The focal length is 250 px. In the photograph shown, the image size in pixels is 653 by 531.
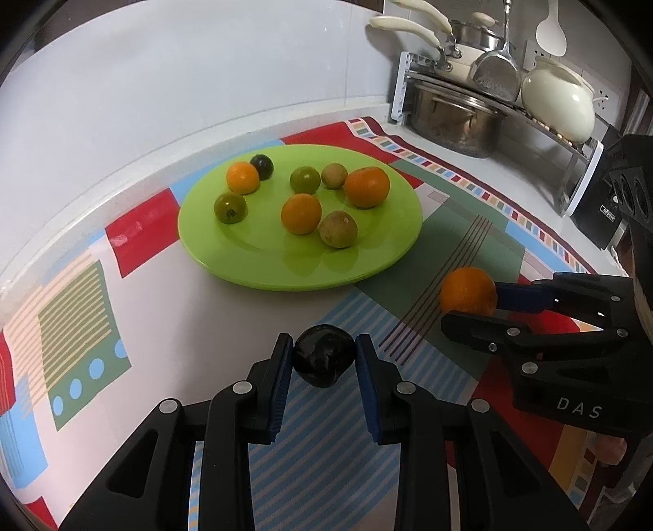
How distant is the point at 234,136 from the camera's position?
25.5 cm

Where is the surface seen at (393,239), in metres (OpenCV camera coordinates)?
(0.053, -0.028, 0.183)

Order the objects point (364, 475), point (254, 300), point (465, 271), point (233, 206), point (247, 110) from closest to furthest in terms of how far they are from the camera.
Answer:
point (364, 475) < point (465, 271) < point (254, 300) < point (233, 206) < point (247, 110)

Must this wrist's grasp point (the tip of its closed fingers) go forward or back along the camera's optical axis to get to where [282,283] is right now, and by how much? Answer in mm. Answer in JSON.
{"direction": "forward", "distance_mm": 21}

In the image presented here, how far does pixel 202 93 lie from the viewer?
199 millimetres

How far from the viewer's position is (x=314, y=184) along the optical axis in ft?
0.755

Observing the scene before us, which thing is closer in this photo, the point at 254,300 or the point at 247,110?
the point at 254,300

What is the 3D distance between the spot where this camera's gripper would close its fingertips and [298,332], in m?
0.025

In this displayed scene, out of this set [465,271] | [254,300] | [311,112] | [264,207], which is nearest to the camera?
[465,271]

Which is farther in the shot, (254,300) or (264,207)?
(264,207)

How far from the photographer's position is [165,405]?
0.210 ft

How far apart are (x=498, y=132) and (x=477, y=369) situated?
463mm

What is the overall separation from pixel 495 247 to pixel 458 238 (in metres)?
0.047

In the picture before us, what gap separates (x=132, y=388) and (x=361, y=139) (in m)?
0.408

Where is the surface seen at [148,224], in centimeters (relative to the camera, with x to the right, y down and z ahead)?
(-17.4, -5.2, 20.3)

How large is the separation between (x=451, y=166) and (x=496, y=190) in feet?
0.261

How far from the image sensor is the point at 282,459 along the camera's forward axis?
10.3cm

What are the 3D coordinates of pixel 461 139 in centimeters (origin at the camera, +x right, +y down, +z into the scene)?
(25.0, -24.9, 35.4)

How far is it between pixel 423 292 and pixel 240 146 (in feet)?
0.864

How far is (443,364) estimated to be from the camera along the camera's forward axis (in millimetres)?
138

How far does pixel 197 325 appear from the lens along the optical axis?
0.149 metres

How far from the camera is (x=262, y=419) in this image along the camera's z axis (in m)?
0.069

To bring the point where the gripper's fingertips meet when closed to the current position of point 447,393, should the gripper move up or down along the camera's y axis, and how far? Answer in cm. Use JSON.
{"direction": "down", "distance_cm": 3.6}

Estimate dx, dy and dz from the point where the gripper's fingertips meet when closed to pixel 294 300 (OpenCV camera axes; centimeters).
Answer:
(-1.9, -1.9, 3.5)

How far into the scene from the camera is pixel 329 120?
13.35 inches

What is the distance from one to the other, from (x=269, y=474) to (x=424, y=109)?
53.4 cm

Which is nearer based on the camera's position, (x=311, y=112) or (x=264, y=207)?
(x=264, y=207)
